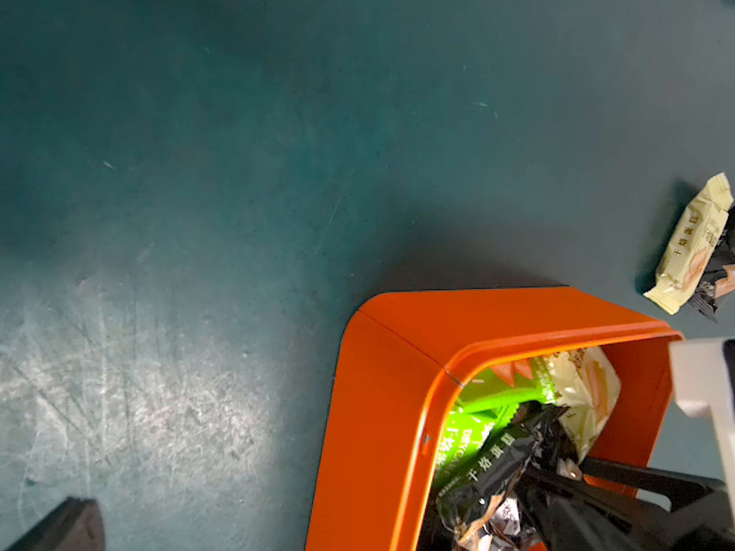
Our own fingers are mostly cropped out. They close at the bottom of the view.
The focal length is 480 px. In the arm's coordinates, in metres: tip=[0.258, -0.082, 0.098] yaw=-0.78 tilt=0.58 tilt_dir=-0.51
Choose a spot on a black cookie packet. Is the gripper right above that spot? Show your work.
Black cookie packet: pixel (496, 461)
Going straight down, the gripper lands at: (193, 349)
Error right in the picture ≈ 0.123 m
Error up in the picture ≈ -0.071 m
Picture right, in the arm's axes = (cos(yaw), sin(yaw)) = (cos(-0.78), sin(-0.78)) = (0.711, -0.703)
Picture up, in the arm's axes = (-sin(yaw), cos(yaw)) = (0.703, 0.711)
Move = error right × picture right + error up × picture up = 0.123 × (0.711, -0.703) + (-0.071) × (0.703, 0.711) = (0.038, -0.137) m
Target = tip + move = (0.258, -0.082) + (0.038, -0.137) = (0.296, -0.219) m
Length of the move = √(0.038² + (-0.137)²) = 0.142 m
Lined up (within 0.02 m)? 0.142 ≥ 0.02, so no
